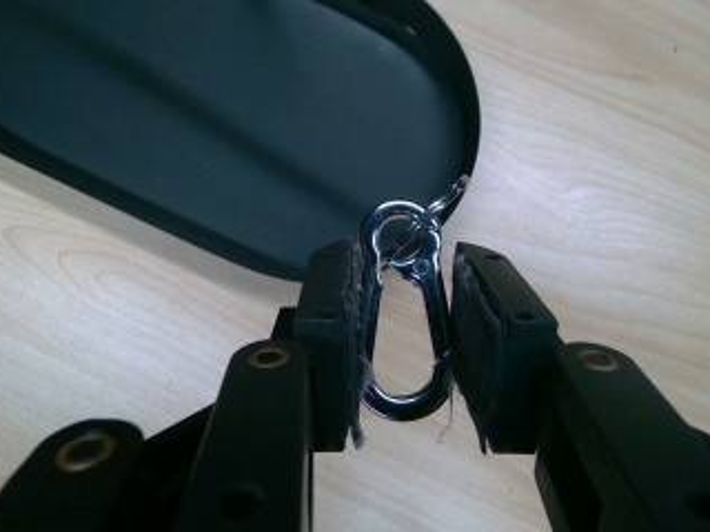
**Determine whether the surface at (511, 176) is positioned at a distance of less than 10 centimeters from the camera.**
no

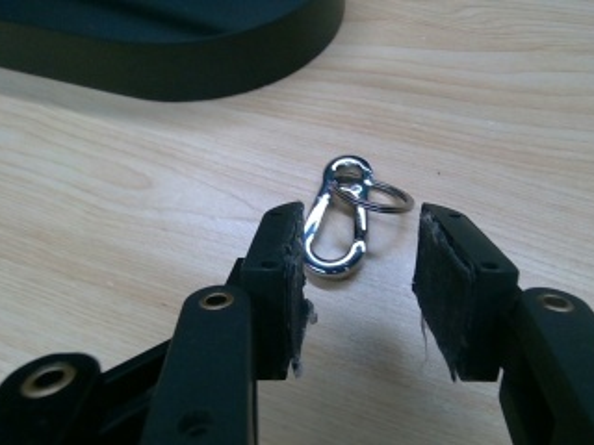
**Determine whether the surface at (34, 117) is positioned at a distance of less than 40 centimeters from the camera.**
yes

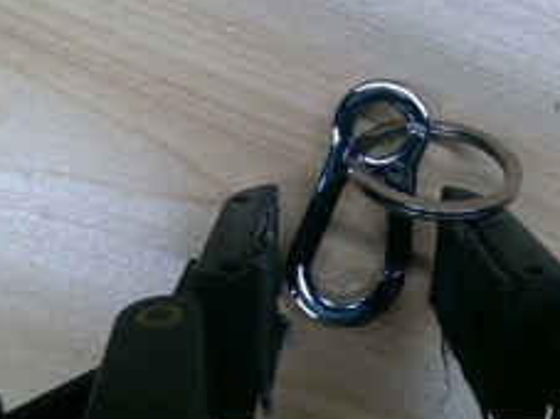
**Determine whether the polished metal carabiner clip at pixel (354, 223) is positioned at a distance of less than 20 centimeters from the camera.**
yes

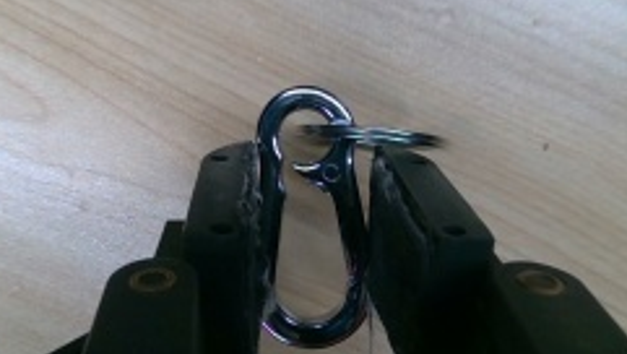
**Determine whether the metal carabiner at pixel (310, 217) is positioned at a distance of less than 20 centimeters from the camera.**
yes

